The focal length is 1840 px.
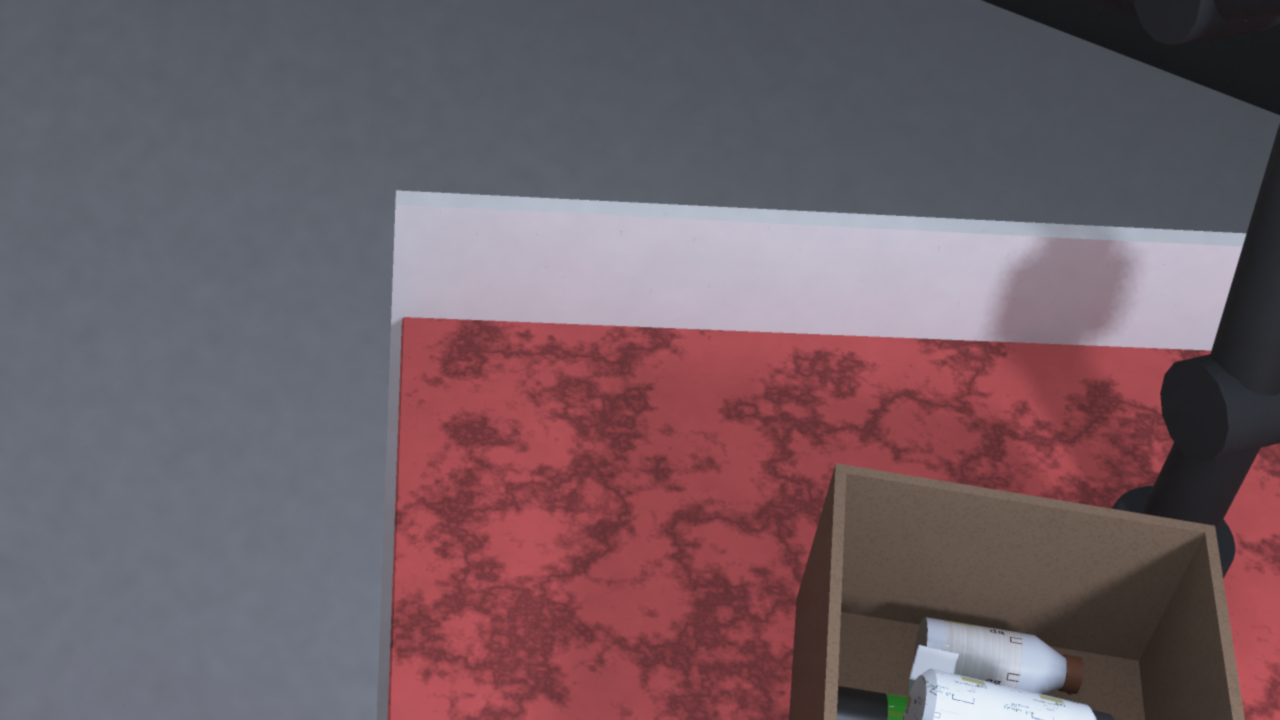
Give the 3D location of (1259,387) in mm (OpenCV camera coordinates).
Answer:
(489, 22, 1451)

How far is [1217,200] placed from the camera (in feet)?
10.989

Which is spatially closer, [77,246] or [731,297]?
[731,297]

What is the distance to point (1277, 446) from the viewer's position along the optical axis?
1755 mm

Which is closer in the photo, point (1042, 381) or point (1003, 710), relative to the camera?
point (1003, 710)

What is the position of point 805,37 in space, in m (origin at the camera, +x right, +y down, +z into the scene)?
(0.321, -0.625, 3.565)

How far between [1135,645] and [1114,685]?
1.51 inches

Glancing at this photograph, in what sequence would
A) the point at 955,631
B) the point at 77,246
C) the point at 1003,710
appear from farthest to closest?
the point at 77,246
the point at 955,631
the point at 1003,710

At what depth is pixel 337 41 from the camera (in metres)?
3.371

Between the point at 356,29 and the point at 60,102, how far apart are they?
0.560 metres

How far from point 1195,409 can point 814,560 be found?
13.02 inches

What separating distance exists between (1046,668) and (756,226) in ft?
1.579

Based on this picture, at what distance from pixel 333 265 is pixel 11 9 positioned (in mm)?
891

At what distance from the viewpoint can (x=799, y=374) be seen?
1.746 metres

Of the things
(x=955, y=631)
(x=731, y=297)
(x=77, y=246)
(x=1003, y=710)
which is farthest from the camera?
(x=77, y=246)

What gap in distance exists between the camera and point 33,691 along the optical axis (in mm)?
2311

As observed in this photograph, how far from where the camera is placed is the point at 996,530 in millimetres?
1452

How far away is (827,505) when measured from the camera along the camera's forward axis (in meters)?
1.440

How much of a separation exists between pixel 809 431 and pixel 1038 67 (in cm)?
209.4

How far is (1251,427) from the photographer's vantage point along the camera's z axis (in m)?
1.456

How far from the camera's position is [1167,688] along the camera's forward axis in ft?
4.779

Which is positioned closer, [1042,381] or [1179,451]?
[1179,451]

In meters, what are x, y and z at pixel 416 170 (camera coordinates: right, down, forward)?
(-0.381, -0.323, 3.134)
